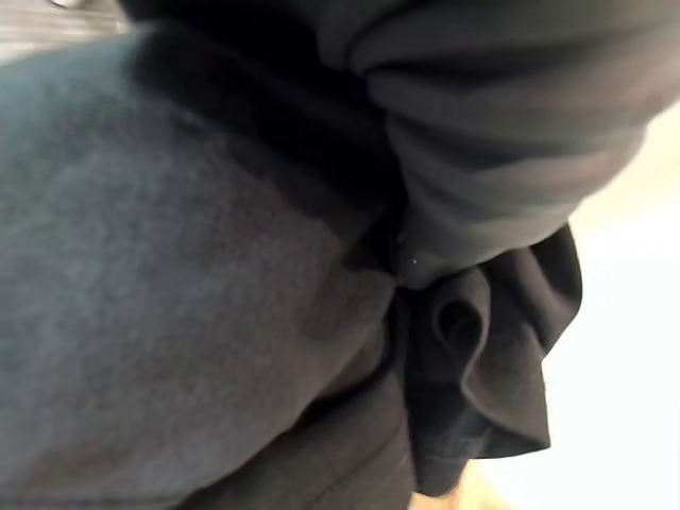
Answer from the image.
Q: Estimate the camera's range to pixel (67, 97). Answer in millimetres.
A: 65 mm.
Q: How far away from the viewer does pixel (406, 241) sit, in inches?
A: 3.3 in.
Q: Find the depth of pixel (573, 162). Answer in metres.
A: 0.061 m.
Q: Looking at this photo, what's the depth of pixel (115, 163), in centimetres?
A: 6.6 cm.
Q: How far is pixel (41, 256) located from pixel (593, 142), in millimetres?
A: 101 mm.
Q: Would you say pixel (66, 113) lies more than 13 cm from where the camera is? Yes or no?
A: No.
